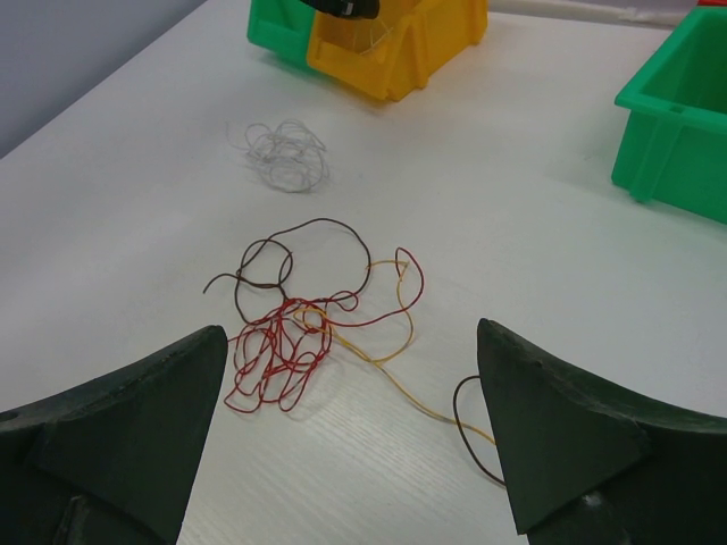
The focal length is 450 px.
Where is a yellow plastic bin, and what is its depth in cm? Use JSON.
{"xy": [387, 56], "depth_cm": 40.9}
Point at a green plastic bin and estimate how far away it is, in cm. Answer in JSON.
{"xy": [673, 153], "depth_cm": 28.6}
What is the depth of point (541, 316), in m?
0.296
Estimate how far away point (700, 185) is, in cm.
29.1
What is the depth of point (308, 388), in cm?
30.3
